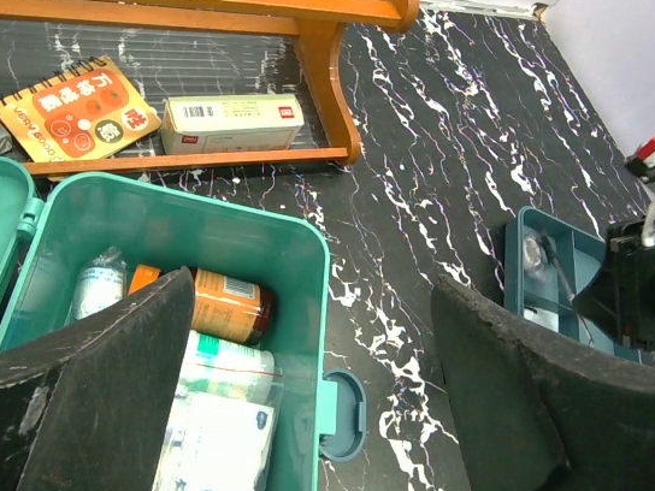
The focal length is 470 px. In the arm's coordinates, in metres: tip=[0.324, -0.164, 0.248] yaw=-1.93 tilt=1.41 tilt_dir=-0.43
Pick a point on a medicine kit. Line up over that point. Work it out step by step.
Medicine kit: pixel (157, 225)
Going straight down, the gripper lands at: (211, 383)
Offset right in the image ≈ -0.047 m
Offset up in the image ≈ 0.090 m
Image right, in the arm's axes = (cos(yaw), sin(yaw)) = (cos(-1.93), sin(-1.93)) = (-0.352, -0.936)
Image up, in the arm's axes = (-sin(yaw), cos(yaw)) = (0.936, -0.352)
Move = offset right * image right + offset up * image up = -0.047 * (-0.352, -0.936) + 0.090 * (0.936, -0.352) = (0.101, 0.012) m
Target = tip + move = (0.324, -0.164) + (0.101, 0.012) = (0.425, -0.152) m
Length of the move = sqrt(0.101^2 + 0.012^2) = 0.102 m
Already lined up (within 0.02 m)? 0.102 >= 0.02, so no
